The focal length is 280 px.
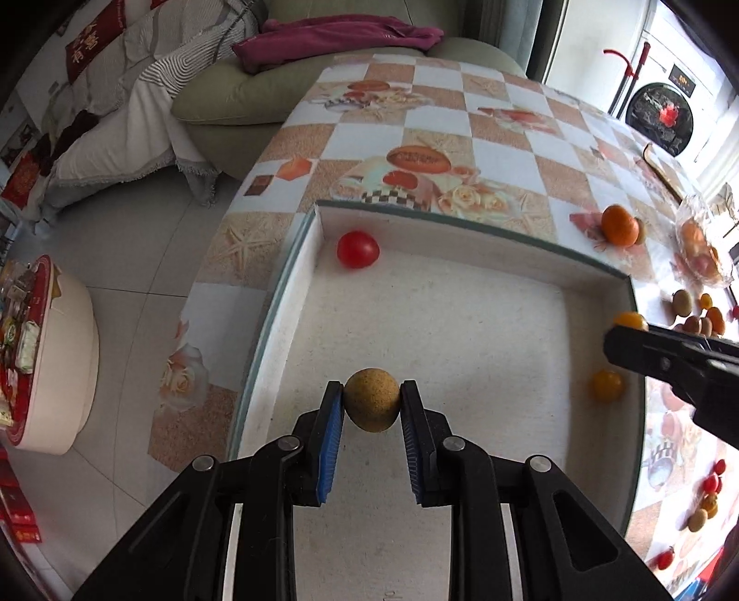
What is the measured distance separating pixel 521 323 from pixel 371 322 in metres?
0.09

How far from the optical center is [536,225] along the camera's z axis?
18.2cm

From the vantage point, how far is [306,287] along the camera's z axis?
16.0 cm

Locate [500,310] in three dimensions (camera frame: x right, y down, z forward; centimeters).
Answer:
(7.5, -0.3, 15.5)

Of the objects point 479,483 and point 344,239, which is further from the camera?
point 344,239

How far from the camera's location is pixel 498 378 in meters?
0.14

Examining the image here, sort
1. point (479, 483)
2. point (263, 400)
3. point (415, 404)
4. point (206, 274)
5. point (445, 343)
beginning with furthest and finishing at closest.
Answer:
point (206, 274)
point (445, 343)
point (263, 400)
point (415, 404)
point (479, 483)

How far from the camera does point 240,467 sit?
72 millimetres

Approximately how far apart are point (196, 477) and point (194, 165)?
1.10m

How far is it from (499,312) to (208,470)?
0.16m

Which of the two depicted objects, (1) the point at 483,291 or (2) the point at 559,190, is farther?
(2) the point at 559,190

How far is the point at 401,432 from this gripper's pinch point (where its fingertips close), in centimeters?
2.7

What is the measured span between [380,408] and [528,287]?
0.12 m

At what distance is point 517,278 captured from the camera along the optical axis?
16.3 centimetres

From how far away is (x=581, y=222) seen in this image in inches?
7.29

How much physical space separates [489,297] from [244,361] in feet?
0.48

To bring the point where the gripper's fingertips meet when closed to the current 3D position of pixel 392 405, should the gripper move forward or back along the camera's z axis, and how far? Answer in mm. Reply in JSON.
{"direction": "back", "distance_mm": 23}

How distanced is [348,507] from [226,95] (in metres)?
0.85

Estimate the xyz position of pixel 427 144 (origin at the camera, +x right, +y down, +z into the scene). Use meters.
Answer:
(0.049, -0.151, 0.216)

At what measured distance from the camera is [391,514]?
115 millimetres

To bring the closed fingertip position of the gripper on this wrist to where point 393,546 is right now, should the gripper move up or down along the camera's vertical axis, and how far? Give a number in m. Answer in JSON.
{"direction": "down", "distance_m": 0.080}

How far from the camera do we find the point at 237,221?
0.623 feet

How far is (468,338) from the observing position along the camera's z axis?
0.491 ft

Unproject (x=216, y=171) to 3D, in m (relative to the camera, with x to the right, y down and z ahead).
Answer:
(-0.565, -0.526, 0.831)

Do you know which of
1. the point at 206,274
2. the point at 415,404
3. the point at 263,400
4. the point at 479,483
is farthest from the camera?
the point at 206,274

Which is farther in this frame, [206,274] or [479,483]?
[206,274]

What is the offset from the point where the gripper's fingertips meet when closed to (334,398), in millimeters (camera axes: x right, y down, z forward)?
(-14, -4, -27)
